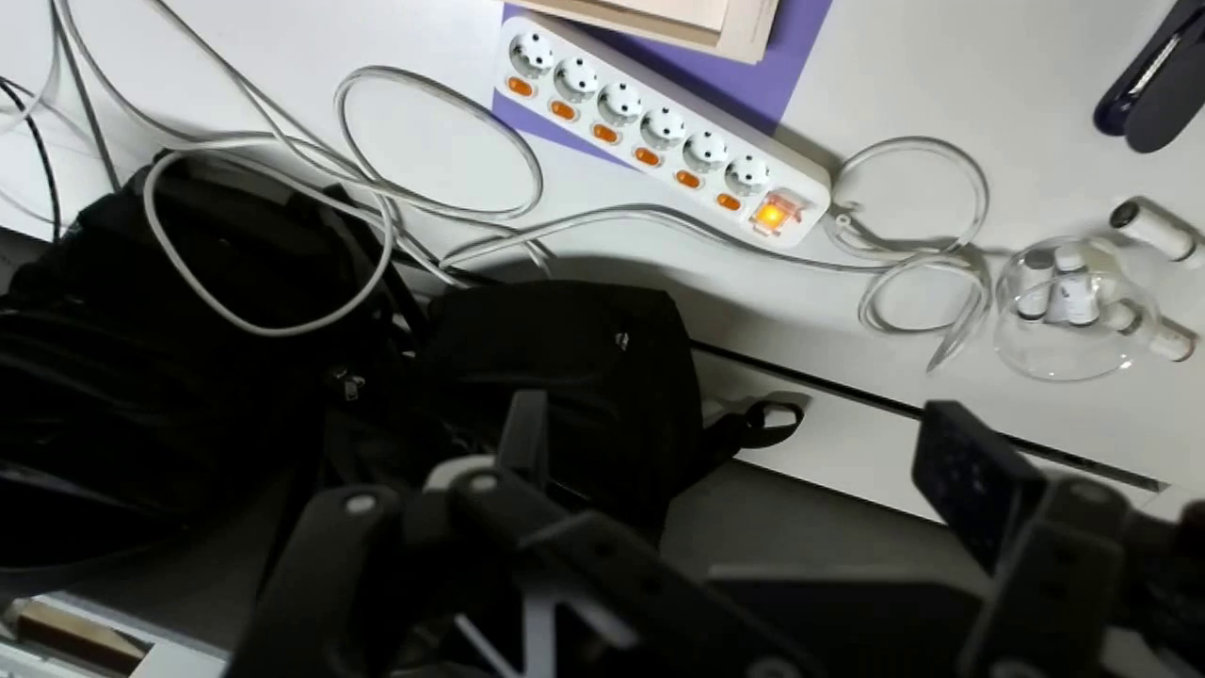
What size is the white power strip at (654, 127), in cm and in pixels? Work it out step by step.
Physical size ≈ 31.2 cm
Edge pixels: (500, 40), (817, 220)
Size in the image = √((817 - 500)² + (220 - 40)²) = 365 px
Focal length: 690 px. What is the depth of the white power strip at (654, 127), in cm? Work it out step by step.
Distance from the camera = focal length · physical size / size in the image = 690 · 31.2 / 365 = 59.0 cm
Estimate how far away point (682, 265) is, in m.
0.723
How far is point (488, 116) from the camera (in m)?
0.667
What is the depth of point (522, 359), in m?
0.690
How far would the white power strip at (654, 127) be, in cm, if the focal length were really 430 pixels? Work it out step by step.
Distance from the camera = focal length · physical size / size in the image = 430 · 31.2 / 365 = 36.8 cm
